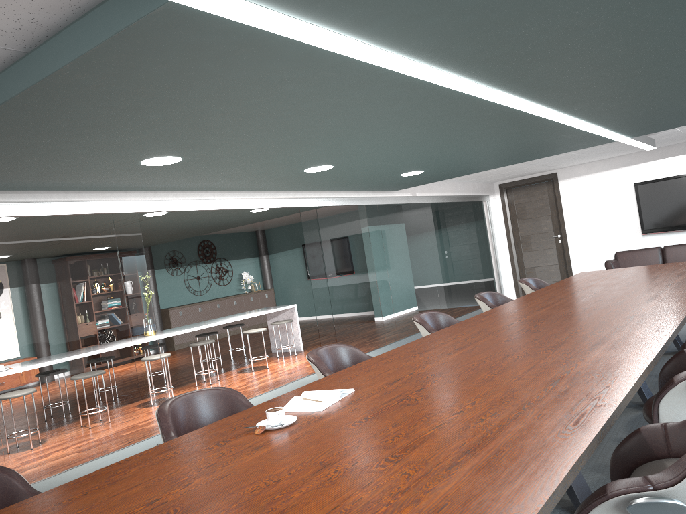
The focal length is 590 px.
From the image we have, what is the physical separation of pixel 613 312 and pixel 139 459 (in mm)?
2677

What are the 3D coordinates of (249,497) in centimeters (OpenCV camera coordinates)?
(-23, 59, 145)

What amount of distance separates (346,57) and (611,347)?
5.34 feet

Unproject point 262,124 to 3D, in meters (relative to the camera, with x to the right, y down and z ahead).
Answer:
(-0.43, -0.71, 3.19)

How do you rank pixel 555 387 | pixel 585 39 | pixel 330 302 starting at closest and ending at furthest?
pixel 555 387, pixel 585 39, pixel 330 302

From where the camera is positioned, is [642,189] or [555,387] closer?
[555,387]

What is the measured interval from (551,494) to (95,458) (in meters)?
3.91

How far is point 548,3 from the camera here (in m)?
2.10

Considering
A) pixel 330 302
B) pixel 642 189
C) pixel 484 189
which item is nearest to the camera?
pixel 330 302

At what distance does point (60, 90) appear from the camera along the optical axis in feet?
7.28

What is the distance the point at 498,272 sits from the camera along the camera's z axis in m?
10.6

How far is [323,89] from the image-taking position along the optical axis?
2.73 metres

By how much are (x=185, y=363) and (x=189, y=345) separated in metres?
2.35

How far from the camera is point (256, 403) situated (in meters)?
5.57

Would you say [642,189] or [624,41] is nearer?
[624,41]

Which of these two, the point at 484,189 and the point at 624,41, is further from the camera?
the point at 484,189

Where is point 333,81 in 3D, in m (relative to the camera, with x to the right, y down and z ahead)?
(-0.04, -0.78, 2.64)

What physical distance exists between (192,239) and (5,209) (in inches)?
341

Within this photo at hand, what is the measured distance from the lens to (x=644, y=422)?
3570mm

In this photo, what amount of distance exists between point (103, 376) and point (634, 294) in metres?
3.83

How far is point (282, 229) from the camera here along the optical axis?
13.8m

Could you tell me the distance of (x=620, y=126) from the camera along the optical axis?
5.27 metres

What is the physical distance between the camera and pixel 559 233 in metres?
10.1
